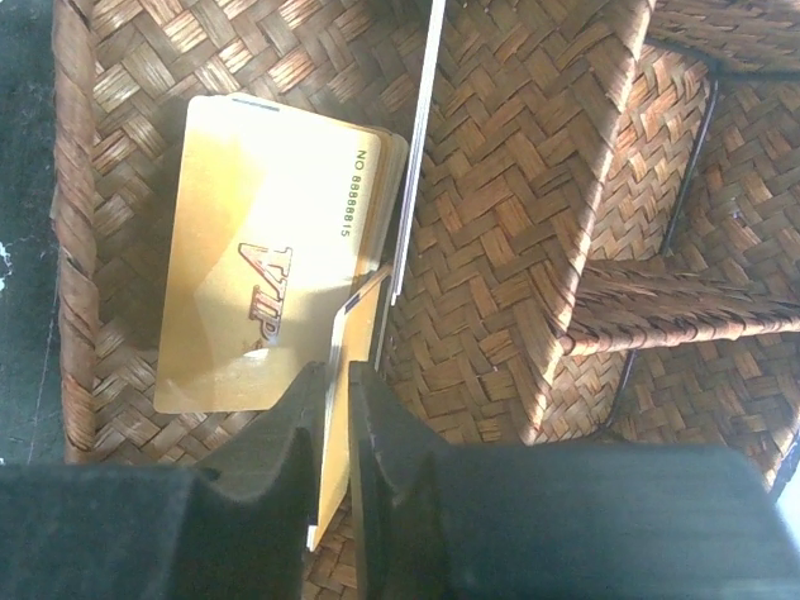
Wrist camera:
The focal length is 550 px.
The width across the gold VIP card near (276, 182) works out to 5 cm.
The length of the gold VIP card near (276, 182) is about 9 cm.
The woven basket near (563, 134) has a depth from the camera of 13 cm.
